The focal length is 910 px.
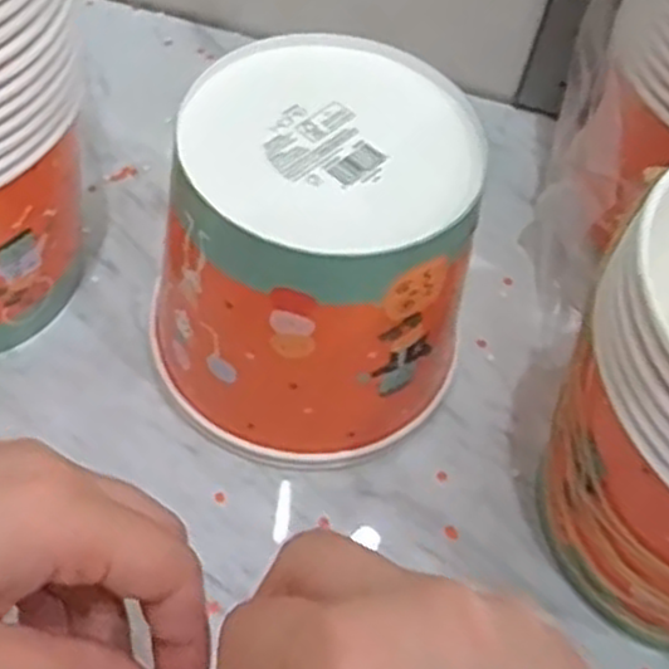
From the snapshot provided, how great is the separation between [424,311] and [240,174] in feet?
0.32

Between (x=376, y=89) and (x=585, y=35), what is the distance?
0.570 feet

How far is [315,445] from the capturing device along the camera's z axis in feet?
1.42

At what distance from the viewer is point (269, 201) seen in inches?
14.08

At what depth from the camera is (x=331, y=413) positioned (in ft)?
1.36

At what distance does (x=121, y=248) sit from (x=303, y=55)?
16.6 centimetres

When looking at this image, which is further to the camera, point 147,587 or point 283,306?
point 283,306

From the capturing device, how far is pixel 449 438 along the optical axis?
0.46m

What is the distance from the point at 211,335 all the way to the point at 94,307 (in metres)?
0.12

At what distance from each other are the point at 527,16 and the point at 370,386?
0.28 metres

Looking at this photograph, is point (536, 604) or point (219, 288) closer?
point (219, 288)

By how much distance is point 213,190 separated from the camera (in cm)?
35.7

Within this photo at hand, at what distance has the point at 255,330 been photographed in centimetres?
37.7

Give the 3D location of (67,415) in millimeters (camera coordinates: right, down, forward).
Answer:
(-132, 40, 445)

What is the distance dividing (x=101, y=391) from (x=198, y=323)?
0.09 m

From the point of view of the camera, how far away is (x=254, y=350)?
0.39 metres

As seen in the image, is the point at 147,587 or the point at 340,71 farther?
the point at 340,71

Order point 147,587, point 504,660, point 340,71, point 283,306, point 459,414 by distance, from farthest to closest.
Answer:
point 459,414
point 340,71
point 283,306
point 147,587
point 504,660

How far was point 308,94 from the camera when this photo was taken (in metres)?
0.40

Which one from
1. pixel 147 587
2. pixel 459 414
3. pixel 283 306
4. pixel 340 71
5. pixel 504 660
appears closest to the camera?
pixel 504 660

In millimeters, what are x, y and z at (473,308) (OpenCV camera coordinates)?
(76, -15, 505)

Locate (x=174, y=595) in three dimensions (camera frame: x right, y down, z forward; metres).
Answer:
(-0.045, 0.073, 0.257)

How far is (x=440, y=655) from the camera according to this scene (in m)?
0.19
